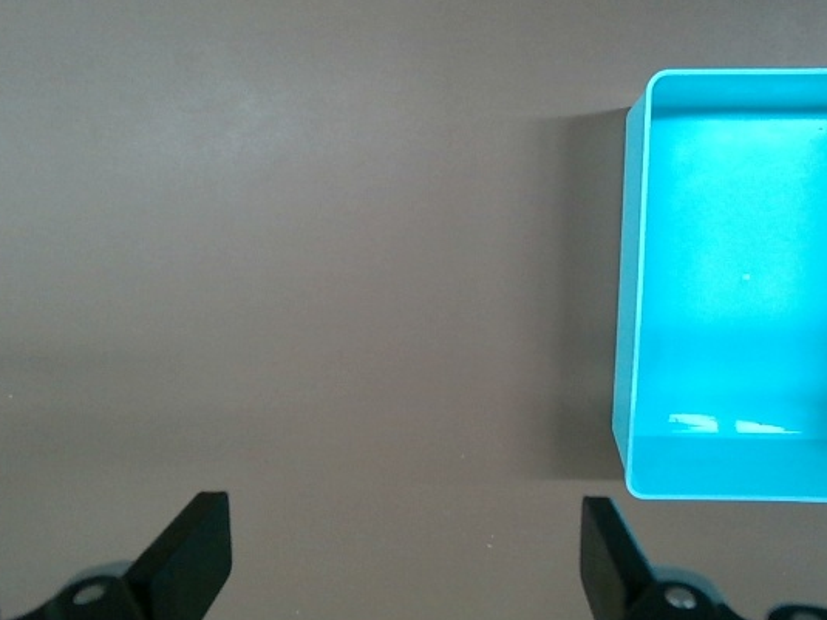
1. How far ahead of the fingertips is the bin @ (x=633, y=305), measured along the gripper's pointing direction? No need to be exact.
About 0.31 metres
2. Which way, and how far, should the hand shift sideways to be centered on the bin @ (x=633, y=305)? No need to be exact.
0.16 metres to the right
